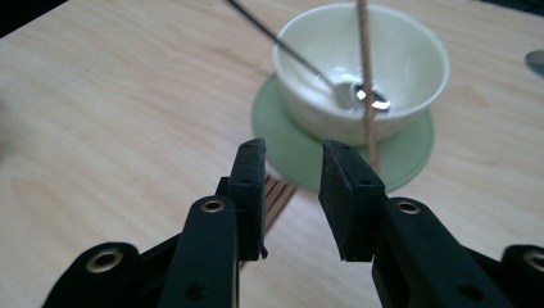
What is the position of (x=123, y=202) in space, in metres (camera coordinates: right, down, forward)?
(-0.115, 0.038, 0.216)

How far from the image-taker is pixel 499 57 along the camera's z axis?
0.293 metres

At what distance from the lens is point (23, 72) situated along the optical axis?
0.973 feet

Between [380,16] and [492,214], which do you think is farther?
[380,16]

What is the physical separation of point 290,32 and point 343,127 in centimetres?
9.1

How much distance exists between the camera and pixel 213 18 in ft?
1.121

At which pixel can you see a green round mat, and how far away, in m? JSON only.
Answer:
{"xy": [282, 145], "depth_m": 0.235}

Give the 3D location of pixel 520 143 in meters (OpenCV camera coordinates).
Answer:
(0.212, -0.009, 0.236)

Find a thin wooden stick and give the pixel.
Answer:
(366, 63)

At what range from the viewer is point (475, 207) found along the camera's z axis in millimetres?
207

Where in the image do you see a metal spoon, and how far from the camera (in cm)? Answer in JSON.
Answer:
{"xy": [356, 93], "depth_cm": 22.7}

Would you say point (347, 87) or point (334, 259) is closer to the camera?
point (334, 259)

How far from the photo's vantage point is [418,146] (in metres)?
0.232

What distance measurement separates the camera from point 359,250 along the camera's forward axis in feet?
0.249

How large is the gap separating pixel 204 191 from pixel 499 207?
8.78 inches

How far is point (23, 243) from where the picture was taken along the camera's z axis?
7.89 inches

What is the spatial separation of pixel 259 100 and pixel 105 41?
206mm

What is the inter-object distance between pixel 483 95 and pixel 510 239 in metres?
0.141

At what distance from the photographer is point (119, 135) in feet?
0.819

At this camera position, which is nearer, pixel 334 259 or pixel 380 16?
pixel 334 259
